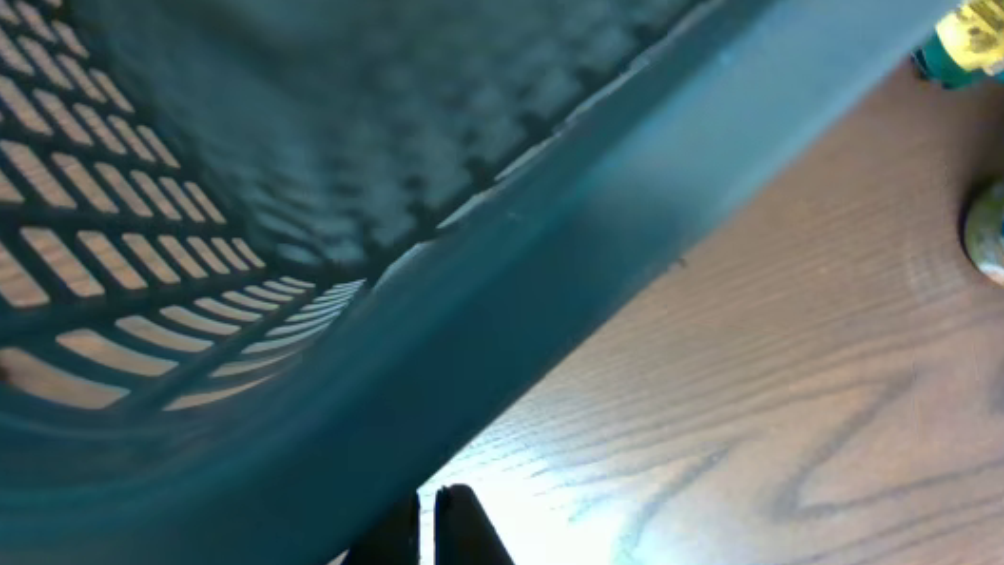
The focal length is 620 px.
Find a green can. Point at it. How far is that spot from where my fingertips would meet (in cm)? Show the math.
Where the fingertips would meet: pixel (421, 515), depth ≈ 9.5 cm
Green can: pixel (1001, 212), depth ≈ 32.7 cm
Forward = object depth - fingertip depth = 32.7 - 9.5 = 23.2 cm
Right of the fingertips ≈ 30.7 cm
Down from the fingertips ≈ -7.9 cm
Total distance = √(forward² + right² + down²) = √(23.2² + 30.7² + (-7.9)²) = 39.3 cm
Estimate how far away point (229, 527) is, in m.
0.071
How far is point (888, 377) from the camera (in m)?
0.351
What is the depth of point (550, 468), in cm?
35.1
